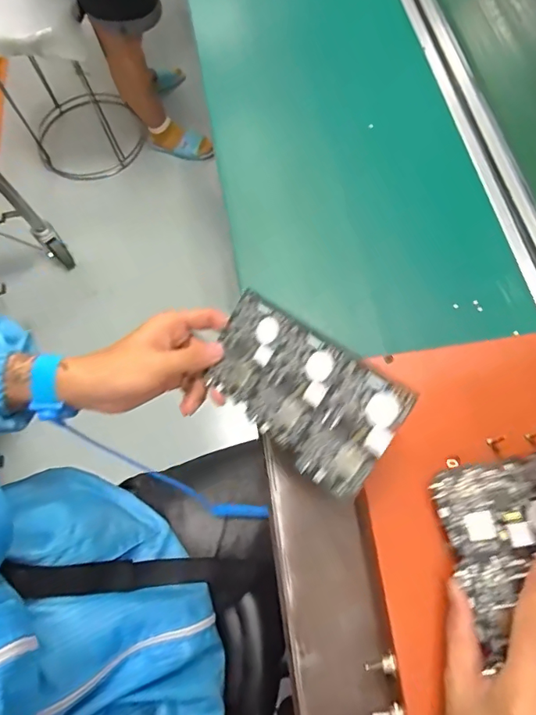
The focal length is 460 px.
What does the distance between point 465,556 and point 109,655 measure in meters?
0.297

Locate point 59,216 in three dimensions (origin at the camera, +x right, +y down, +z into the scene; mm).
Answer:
(-693, -476, 1517)

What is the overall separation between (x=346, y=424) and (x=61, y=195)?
1.498 metres

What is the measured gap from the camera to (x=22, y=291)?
1.382 metres

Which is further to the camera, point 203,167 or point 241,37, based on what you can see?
point 203,167

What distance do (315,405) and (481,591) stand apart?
0.159 metres

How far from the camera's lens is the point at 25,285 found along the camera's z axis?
4.509 ft

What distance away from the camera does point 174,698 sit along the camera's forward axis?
0.429 metres

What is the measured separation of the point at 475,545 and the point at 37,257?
139.0 cm

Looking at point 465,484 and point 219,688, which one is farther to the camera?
point 219,688

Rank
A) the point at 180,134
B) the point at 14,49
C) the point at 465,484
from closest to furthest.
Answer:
the point at 465,484 < the point at 14,49 < the point at 180,134

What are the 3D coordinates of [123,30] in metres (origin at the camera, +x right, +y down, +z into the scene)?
(-0.367, -0.837, 1.134)

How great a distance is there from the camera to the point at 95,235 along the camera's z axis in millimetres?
1551

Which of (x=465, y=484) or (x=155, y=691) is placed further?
(x=155, y=691)

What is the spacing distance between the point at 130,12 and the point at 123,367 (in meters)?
1.131

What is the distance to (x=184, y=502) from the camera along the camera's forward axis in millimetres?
521

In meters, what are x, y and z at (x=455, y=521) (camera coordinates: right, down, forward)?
(0.127, 0.110, 0.315)

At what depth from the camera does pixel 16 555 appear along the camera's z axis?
38.3cm

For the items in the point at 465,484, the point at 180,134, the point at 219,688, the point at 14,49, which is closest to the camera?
the point at 465,484

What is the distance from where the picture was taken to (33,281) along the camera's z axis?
137.8 centimetres

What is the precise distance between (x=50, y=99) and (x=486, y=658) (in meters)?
1.636

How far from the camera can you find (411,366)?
0.377 meters

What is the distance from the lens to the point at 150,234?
5.001 ft
